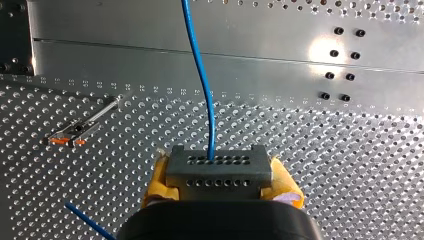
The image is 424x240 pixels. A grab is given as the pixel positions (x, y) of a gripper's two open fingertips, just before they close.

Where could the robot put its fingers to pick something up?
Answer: [[67, 116], [81, 147]]

